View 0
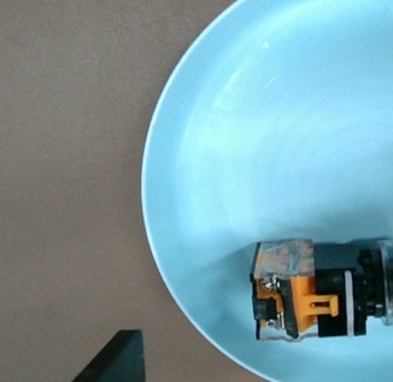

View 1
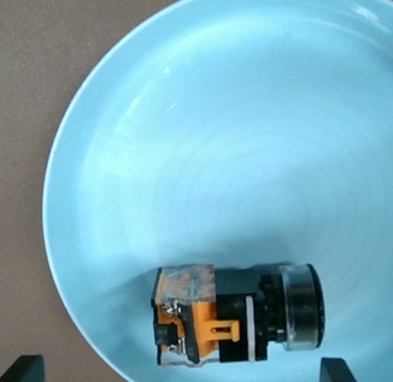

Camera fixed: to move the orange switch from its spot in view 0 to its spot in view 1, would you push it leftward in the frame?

Yes.

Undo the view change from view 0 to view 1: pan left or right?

Left.

